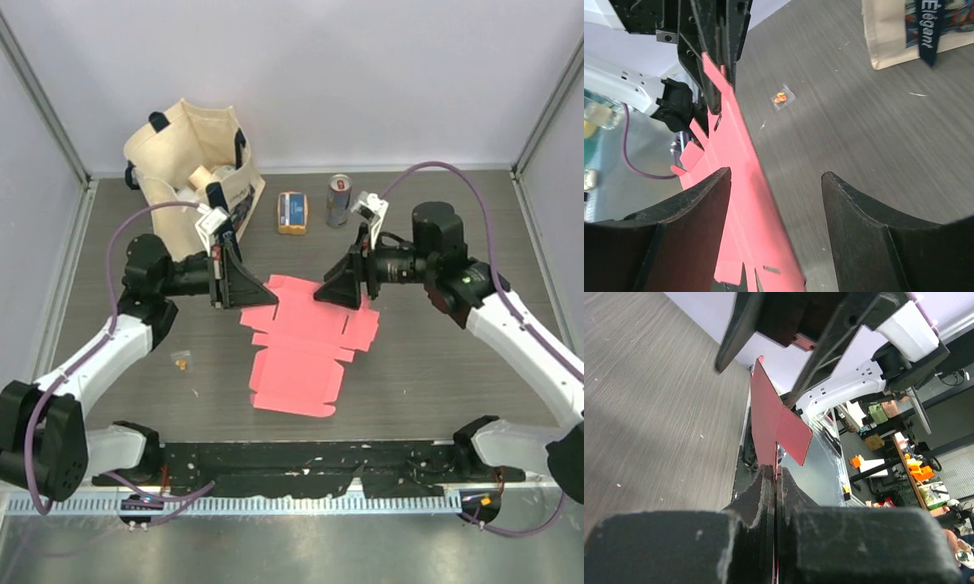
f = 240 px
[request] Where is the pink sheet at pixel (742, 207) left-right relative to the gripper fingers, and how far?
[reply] left: 27 mm
